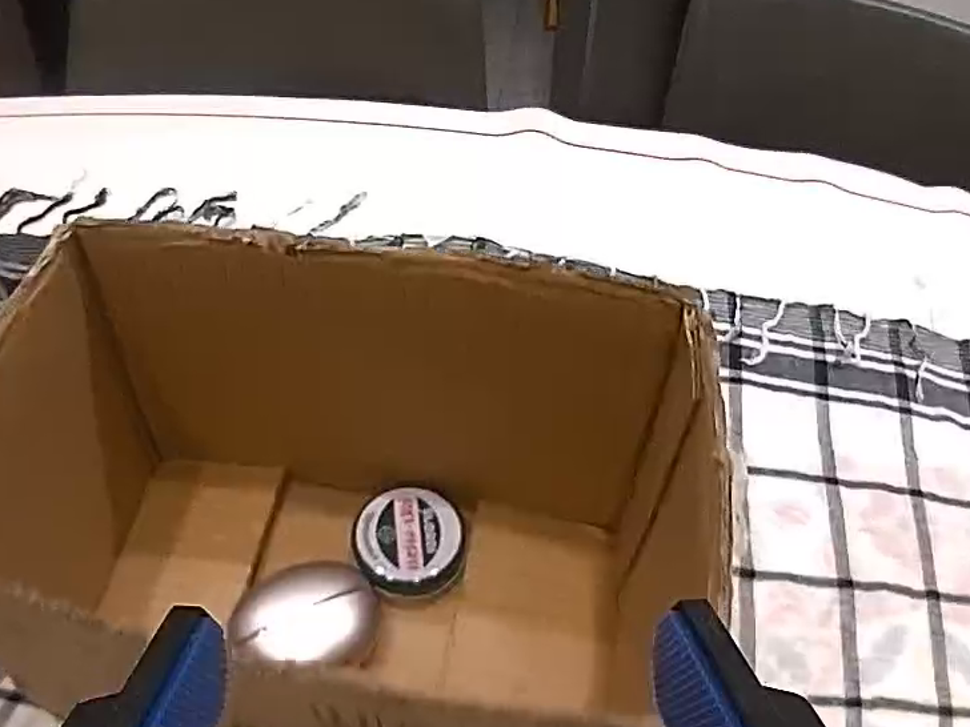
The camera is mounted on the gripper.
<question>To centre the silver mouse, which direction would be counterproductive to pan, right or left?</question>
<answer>right</answer>
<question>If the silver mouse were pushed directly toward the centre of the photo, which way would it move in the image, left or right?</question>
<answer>right</answer>
